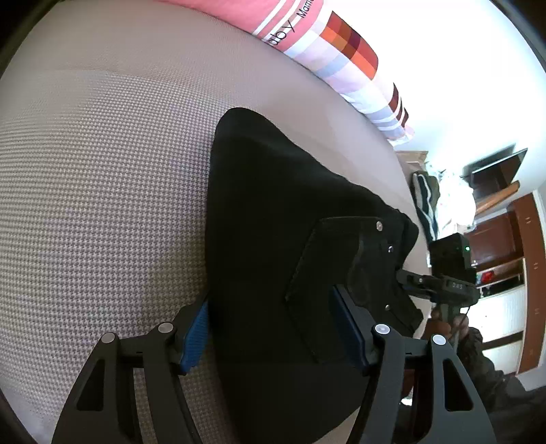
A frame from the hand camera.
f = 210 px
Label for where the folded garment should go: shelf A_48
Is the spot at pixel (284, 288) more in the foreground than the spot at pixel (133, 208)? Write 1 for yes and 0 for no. 0
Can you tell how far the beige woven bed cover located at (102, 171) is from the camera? 90 mm from the camera.
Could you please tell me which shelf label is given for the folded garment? The label given for the folded garment is shelf A_48.
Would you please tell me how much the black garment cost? I'm sorry, but the photo can't show how much the black garment cost.
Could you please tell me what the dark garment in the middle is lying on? The dark garment is lying on a beige-grey textured cover.
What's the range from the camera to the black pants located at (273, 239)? Maybe 128 mm.
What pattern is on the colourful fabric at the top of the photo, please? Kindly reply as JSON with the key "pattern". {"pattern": "stripes"}
